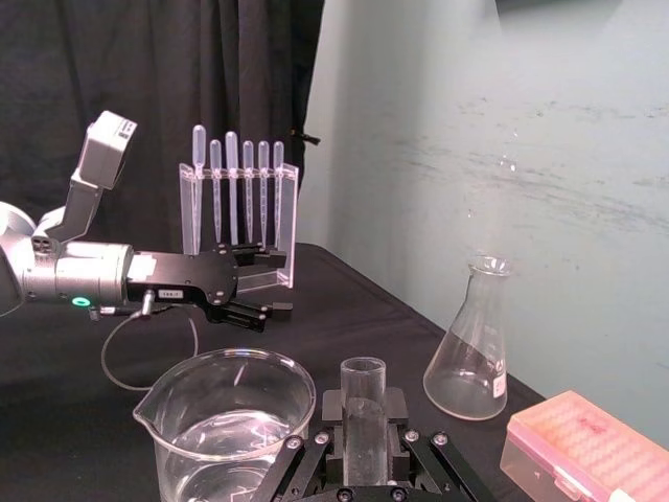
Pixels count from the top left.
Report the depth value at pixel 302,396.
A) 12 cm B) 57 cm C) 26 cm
C
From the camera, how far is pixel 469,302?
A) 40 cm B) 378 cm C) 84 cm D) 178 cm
A
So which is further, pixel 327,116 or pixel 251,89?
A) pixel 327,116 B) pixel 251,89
A
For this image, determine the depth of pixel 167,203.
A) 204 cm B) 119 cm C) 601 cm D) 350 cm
B
